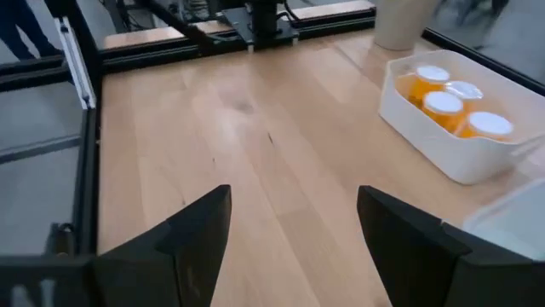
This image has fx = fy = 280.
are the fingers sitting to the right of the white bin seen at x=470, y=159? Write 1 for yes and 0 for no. 0
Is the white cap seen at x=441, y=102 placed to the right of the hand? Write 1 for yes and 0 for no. 1
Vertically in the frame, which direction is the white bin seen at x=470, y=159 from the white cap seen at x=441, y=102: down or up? down
